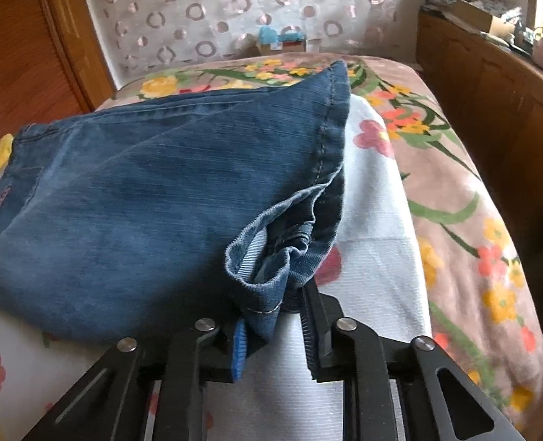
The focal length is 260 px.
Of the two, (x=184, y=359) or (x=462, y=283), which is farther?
(x=462, y=283)

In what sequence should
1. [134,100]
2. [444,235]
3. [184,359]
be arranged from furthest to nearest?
[134,100] → [444,235] → [184,359]

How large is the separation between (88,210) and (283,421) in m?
0.16

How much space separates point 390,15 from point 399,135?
1.41 m

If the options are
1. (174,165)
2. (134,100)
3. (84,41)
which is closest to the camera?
(174,165)

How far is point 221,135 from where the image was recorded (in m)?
0.13

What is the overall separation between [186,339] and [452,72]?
1.71 m

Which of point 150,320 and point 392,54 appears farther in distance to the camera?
point 392,54

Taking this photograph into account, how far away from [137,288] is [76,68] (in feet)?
4.52

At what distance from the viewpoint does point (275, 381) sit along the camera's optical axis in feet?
0.33

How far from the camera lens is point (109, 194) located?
131 millimetres

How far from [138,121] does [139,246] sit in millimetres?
138

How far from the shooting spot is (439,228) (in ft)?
1.38

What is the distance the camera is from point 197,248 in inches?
4.79

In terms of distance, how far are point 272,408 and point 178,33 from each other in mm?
2105

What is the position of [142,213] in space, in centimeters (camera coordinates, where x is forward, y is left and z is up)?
(12.8, 7.0, 0.3)

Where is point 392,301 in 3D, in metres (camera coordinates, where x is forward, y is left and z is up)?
(0.116, -0.061, -0.042)

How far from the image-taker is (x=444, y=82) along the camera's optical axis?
115.6 cm

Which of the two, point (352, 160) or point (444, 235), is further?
point (444, 235)

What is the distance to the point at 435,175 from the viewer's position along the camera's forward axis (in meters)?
0.50

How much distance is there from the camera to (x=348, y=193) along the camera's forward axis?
162mm

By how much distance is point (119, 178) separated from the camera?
13.2 centimetres

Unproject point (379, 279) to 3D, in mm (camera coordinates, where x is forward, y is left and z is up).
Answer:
(125, -56, -31)
